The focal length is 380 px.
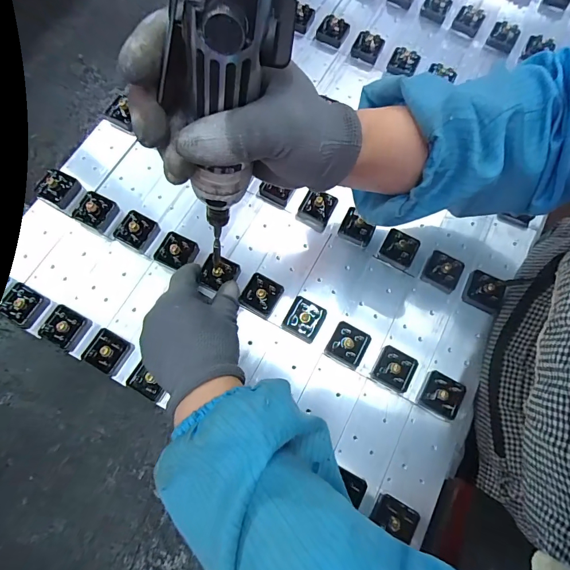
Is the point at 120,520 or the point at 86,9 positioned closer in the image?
the point at 120,520

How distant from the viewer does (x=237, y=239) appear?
16.22 inches

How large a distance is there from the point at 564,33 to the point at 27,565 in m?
0.927

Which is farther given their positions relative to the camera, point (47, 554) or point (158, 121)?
point (47, 554)

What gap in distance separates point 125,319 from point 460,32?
0.575m

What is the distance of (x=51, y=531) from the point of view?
1.138 ft

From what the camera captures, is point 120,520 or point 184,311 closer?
point 184,311

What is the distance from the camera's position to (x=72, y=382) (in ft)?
1.269

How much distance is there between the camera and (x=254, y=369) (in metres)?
0.370

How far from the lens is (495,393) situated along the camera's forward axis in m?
0.349

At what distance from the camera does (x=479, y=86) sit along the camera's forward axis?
10.44 inches

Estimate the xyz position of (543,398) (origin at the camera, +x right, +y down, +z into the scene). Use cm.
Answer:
(15.0, 6.6, 21.8)

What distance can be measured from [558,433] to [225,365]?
20.9 cm

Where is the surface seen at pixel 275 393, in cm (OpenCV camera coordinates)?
(-0.6, 7.1, 24.8)

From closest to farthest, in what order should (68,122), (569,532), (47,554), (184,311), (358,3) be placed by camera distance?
(569,532), (184,311), (47,554), (68,122), (358,3)

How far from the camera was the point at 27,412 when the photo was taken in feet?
1.241

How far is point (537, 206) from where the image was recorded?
30.7cm

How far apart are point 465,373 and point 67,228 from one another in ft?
1.464

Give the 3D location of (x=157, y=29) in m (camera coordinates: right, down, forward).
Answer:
(-0.060, -0.120, 0.177)

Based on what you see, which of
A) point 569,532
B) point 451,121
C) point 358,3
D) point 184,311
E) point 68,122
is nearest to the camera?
point 569,532

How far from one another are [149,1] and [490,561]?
79.5cm

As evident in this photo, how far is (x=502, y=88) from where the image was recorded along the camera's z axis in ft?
0.879

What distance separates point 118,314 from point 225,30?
11.95 inches
